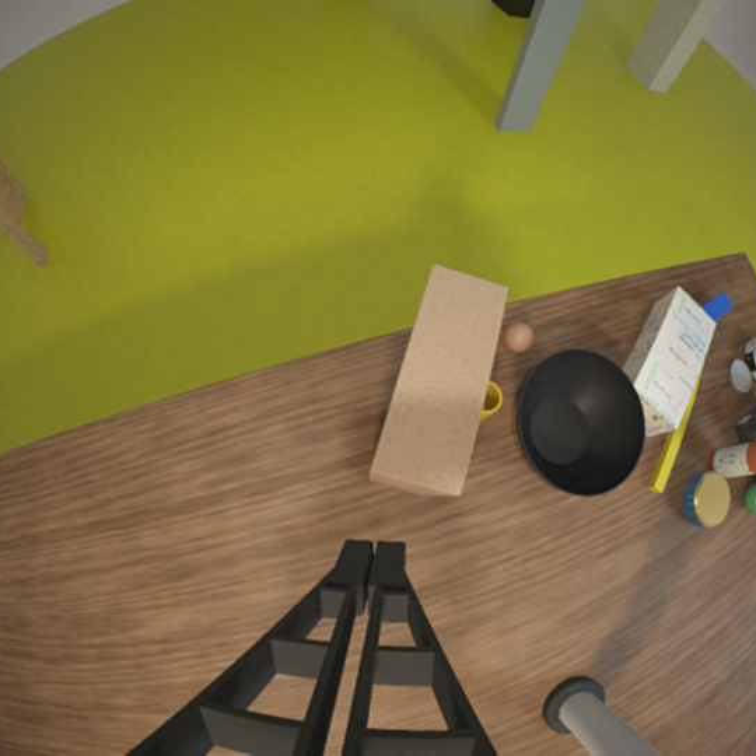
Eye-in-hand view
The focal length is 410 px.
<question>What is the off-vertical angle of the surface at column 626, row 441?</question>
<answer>Roughly 26 degrees.</answer>
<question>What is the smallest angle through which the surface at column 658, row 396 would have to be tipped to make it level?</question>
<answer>Roughly 1 degree.</answer>
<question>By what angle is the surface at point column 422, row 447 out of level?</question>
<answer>Roughly 0 degrees.</answer>
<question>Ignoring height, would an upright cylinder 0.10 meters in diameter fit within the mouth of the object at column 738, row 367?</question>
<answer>No.</answer>
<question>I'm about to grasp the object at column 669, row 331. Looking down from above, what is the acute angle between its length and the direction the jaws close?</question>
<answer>Roughly 52 degrees.</answer>
